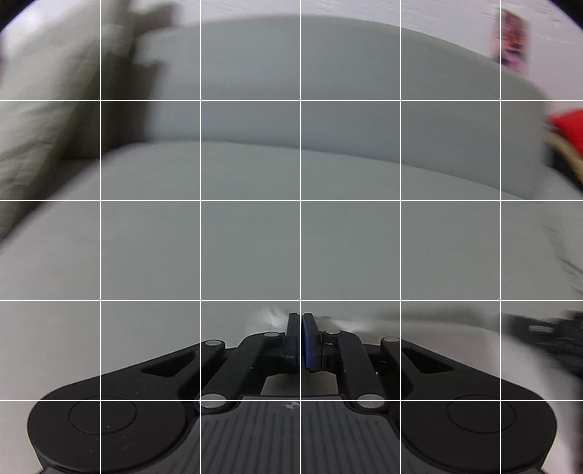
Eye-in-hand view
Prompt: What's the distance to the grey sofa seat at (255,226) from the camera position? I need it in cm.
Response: 23.0 cm

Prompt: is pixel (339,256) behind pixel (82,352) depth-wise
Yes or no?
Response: Yes

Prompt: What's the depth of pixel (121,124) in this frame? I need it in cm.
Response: 43.0 cm

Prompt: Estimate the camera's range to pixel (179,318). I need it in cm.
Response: 15.9 cm

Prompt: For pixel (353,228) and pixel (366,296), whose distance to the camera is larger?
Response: Pixel (353,228)

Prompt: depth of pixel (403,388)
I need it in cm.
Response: 6.8 cm

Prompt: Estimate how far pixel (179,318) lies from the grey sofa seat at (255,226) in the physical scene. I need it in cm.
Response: 10.4 cm

